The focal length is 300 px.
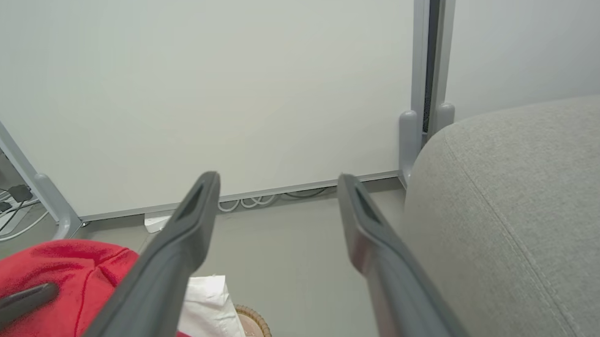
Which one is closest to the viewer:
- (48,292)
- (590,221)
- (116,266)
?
(48,292)

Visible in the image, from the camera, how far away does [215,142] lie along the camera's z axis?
707 mm

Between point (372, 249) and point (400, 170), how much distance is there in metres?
0.74

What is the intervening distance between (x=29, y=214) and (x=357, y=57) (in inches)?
49.89

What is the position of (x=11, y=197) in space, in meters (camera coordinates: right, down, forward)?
(-1.145, 0.117, 1.075)

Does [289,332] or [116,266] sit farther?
[289,332]

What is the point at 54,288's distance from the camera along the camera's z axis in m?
0.16

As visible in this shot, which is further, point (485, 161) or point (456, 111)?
point (456, 111)

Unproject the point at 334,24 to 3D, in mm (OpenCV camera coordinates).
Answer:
(65, -277, 576)

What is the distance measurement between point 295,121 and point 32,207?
1.12 meters

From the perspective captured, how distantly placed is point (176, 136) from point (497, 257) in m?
0.65

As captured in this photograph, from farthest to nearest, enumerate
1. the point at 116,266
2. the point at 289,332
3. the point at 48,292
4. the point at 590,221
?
the point at 289,332, the point at 590,221, the point at 116,266, the point at 48,292

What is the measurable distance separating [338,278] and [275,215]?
0.869ft

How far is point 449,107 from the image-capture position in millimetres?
688

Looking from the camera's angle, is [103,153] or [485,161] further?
[103,153]

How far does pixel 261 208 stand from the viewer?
2.826 feet

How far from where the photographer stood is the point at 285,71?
622 mm

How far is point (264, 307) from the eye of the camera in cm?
60.3

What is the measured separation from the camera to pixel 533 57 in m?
0.63

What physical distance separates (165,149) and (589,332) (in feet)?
2.47

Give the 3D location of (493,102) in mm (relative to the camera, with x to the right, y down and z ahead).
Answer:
(435, -149, 689)

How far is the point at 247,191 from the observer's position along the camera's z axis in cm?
79.7

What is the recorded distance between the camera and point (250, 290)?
0.64m
